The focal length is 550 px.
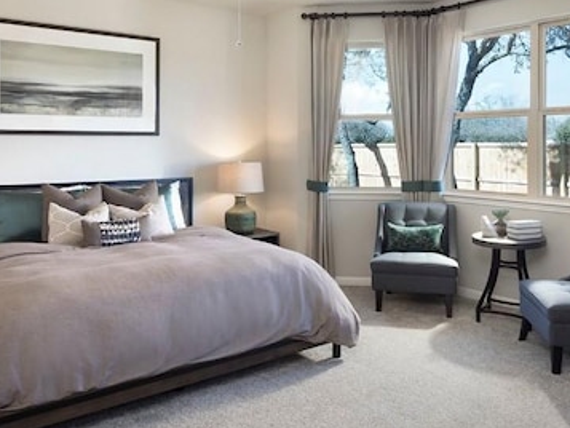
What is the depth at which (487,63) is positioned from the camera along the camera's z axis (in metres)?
5.08

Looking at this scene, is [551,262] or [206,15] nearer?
[551,262]

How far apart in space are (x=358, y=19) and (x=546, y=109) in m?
1.99

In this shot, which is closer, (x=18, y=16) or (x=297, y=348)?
(x=297, y=348)

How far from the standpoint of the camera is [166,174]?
534 centimetres

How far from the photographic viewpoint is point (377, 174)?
5.69m

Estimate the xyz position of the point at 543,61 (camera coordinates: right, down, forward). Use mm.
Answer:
(2195, -1302, 4652)

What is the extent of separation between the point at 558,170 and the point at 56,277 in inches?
156

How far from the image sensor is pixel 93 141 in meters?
4.90

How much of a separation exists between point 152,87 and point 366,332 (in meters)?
2.94

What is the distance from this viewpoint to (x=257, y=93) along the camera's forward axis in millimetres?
5878

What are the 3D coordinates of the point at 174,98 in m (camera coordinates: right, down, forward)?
(-1.08, -1.14, 5.33)

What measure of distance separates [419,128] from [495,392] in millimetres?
2719

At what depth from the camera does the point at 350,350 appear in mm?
3894

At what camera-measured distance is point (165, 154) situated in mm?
5313

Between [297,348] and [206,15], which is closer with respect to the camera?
[297,348]

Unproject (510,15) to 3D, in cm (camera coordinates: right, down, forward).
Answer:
(196, -174, 475)

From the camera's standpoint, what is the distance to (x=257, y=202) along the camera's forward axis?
19.8 ft

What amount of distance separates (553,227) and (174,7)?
396 centimetres

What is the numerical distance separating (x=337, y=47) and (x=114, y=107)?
2228 millimetres

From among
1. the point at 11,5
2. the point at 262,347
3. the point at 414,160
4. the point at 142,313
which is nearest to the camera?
the point at 142,313

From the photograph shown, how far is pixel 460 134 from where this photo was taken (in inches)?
210

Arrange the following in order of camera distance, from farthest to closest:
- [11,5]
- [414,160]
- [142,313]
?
[414,160], [11,5], [142,313]
